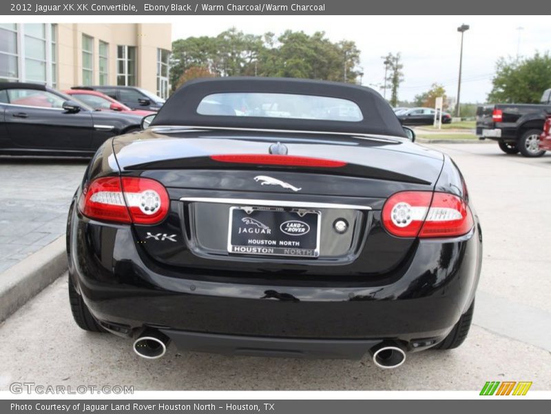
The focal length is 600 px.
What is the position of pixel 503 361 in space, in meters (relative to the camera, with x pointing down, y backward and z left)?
(0.82, -3.16, -1.21)

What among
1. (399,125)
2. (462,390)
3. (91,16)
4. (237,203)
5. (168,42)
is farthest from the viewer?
(168,42)

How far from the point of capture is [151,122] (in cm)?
367

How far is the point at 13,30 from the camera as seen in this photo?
64.4 feet

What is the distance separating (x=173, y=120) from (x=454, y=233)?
1879 mm

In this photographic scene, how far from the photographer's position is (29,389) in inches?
108

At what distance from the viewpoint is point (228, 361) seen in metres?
3.12

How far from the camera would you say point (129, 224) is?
242cm

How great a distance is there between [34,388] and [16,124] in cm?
809

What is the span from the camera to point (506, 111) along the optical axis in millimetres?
16391

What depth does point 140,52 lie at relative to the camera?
4181 centimetres

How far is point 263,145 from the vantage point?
2668mm

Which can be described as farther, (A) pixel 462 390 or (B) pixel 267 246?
(A) pixel 462 390

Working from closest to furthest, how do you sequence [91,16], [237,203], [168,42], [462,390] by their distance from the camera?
1. [237,203]
2. [462,390]
3. [91,16]
4. [168,42]

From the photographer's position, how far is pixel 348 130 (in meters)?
3.59

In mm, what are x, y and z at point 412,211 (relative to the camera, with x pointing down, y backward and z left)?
(18, -2410, -552)

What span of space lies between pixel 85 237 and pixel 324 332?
41.9 inches

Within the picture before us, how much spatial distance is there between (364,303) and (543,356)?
149cm

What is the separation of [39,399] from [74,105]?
27.1 feet

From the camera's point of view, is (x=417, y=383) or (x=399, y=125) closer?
(x=417, y=383)

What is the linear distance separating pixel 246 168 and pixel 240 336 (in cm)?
67

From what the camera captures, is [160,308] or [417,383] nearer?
[160,308]

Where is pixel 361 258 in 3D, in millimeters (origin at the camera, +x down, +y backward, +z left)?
(203, -2361, -339)
